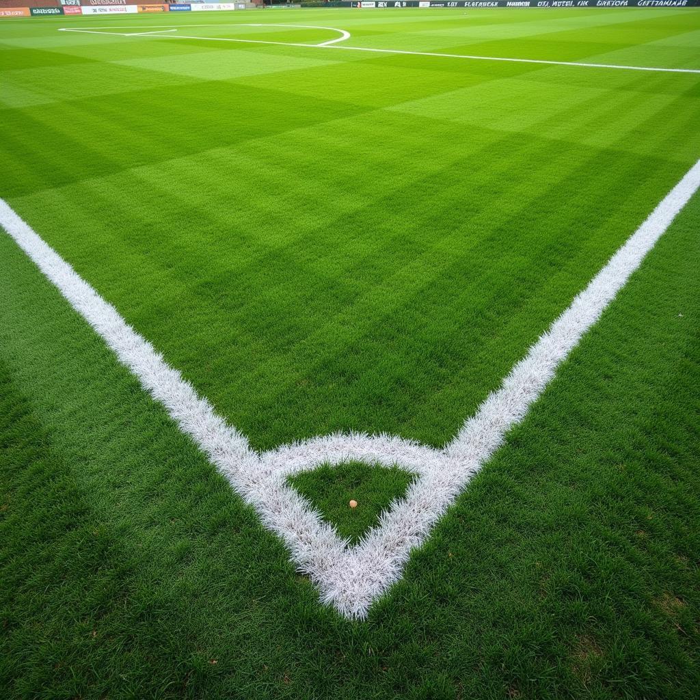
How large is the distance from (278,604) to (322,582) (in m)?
0.20

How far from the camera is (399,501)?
7.55 ft

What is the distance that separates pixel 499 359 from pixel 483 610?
172 cm

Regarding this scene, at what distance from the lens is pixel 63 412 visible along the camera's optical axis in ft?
9.16

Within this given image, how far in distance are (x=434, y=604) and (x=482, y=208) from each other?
442cm

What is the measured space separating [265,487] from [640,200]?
18.6 ft

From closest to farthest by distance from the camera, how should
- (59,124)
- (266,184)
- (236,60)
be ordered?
(266,184)
(59,124)
(236,60)

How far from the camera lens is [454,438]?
102 inches

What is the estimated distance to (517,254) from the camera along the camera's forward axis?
432cm

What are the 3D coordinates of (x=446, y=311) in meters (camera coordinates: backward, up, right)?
(-3.57, 0.31, 0.78)

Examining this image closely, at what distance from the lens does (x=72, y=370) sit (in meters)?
3.12

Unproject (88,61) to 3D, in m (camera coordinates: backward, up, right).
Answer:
(-15.34, 9.91, -8.99)

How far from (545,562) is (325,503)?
1057 mm

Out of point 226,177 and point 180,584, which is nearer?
point 180,584

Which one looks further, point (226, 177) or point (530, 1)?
point (530, 1)

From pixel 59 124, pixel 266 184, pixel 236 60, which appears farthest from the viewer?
pixel 236 60

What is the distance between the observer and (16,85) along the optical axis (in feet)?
38.7

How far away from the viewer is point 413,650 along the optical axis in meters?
1.74

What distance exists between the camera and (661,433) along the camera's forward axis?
2.61m

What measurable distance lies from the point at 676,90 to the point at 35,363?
44.6 ft

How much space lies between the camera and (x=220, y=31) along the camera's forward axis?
24.0 m

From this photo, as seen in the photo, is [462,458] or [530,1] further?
[530,1]

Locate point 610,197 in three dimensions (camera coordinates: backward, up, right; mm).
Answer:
(-5473, 1866, 3192)
